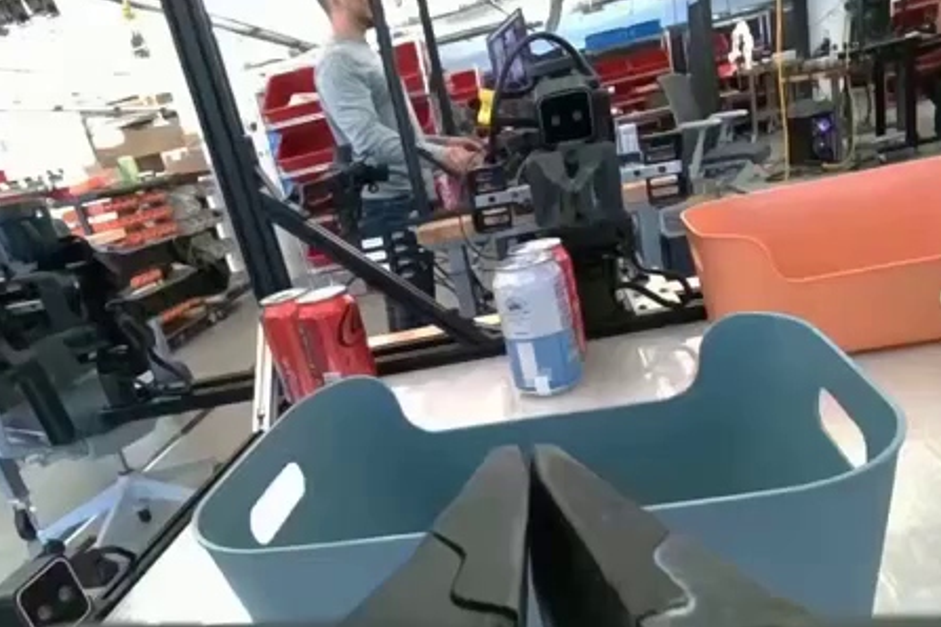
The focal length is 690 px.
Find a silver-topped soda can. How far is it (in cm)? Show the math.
Position in the image: (531, 295)
Opposite edges: (522, 254), (552, 392)
Size in pixels = √((552 − 522)² + (392 − 254)²) = 141 px
Physical size ≈ 12.9 cm
Distance from the camera = focal length × physical size / size in pixels = 690 × 12.9 / 141 = 63.1 cm
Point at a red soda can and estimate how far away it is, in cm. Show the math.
Position in the image: (333, 337)
Opposite edges: (302, 342), (363, 327)
Size in pixels = √((363 − 302)² + (342 − 327)²) = 63 px
Physical size ≈ 6.6 cm
Distance from the camera = focal length × physical size / size in pixels = 690 × 6.6 / 63 = 72.3 cm
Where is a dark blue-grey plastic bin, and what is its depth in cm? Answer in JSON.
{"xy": [723, 455], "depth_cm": 39.2}
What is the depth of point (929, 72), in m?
4.103
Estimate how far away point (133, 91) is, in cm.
463.2
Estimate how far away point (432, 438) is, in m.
0.438
